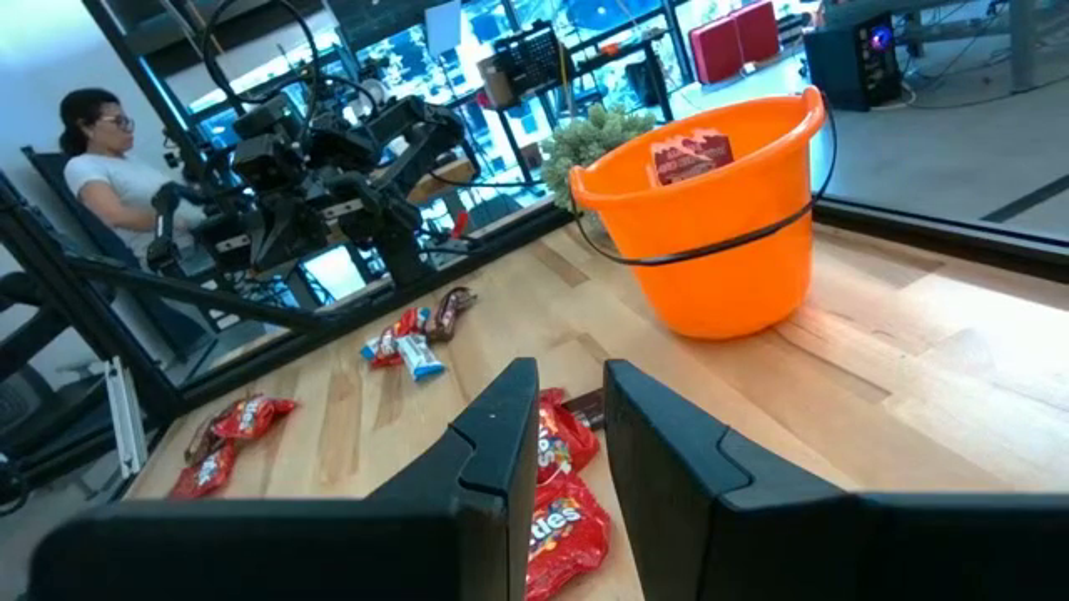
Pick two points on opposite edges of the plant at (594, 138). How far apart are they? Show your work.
Actual span ≈ 11.7 cm
Endpoints: (547, 186), (623, 110)
Apparent span = √((623 - 547)² + (186 - 110)²) = 107 px
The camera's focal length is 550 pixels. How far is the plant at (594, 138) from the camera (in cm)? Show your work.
Distance = focal length · actual span / apparent span = 550 · 11.7 / 107 = 60.1 cm
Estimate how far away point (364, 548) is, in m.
0.04
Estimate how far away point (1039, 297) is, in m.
0.31
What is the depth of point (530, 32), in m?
3.26
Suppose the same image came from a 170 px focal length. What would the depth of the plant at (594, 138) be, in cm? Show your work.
Distance = focal length · actual span / apparent span = 170 · 11.7 / 107 = 18.6 cm
